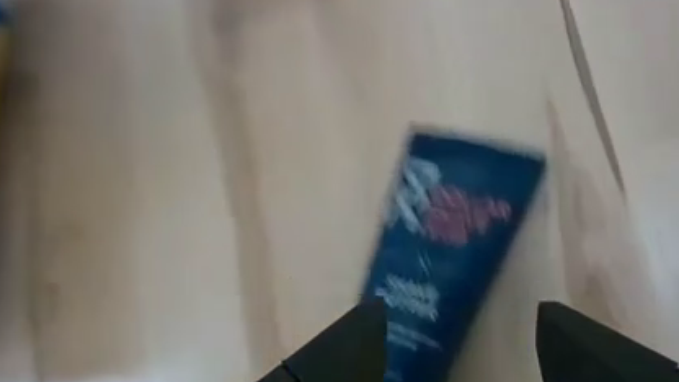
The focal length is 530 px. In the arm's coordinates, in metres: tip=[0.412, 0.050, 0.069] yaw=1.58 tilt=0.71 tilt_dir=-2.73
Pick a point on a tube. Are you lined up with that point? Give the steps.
Tube: at (444, 286)
Where the gripper would land, going straight down: (505, 341)
Offset right in the picture ≈ -0.013 m
Offset up in the picture ≈ 0.014 m
Picture right, in the arm's axes = (cos(yaw), sin(yaw)) = (cos(1.58), sin(1.58)) = (-0.009, 1.000)
Picture up, in the arm's axes = (-sin(yaw), cos(yaw)) = (-1.000, -0.009)
Move = offset right × picture right + offset up × picture up = -0.013 × (-0.009, 1.000) + 0.014 × (-1.000, -0.009) = (-0.014, -0.013) m
Goal = tip + move = (0.412, 0.050) + (-0.014, -0.013) = (0.398, 0.037) m
Distance to move = √((-0.014)² + (-0.013)²) = 0.019 m
Lined up (within 0.02 m)? 0.019 < 0.02, so yes
